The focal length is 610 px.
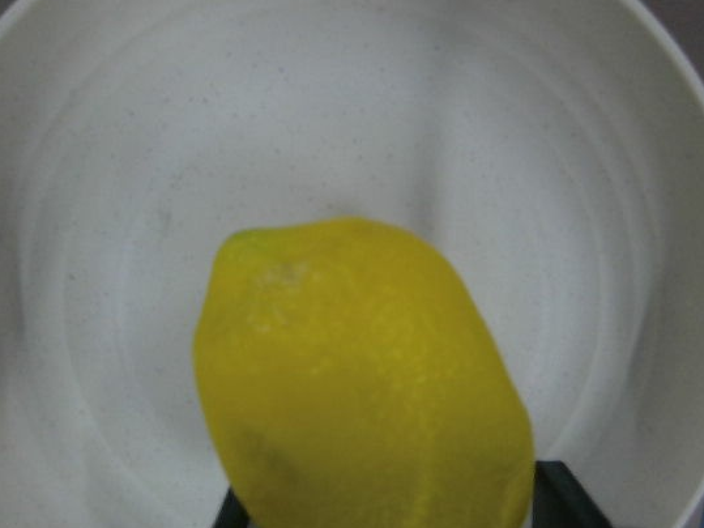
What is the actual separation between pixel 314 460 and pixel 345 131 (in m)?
0.080

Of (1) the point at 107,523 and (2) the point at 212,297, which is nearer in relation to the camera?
(2) the point at 212,297

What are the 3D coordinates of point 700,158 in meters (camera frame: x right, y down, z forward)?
(0.080, -0.024, 0.140)

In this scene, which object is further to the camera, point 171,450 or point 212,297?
point 171,450

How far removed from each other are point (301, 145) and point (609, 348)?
0.099 m

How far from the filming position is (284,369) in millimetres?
118

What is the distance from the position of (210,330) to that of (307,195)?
0.047 metres

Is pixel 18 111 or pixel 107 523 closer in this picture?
pixel 18 111

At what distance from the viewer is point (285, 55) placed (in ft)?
0.488

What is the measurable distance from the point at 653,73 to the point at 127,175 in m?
0.126

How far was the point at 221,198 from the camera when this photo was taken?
154 mm

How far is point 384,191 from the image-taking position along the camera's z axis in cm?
15.7

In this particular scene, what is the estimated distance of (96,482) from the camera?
0.529 feet

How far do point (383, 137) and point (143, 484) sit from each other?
11.3 centimetres

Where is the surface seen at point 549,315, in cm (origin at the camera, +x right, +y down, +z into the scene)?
(5.4, 1.4, 16.5)

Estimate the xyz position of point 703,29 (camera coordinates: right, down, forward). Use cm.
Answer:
(9.1, -6.1, 15.6)

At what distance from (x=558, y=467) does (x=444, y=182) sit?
76 millimetres

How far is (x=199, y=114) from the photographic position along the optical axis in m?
0.150

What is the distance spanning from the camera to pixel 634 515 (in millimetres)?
159

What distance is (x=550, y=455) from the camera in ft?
0.560

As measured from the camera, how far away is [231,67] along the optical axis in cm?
14.8
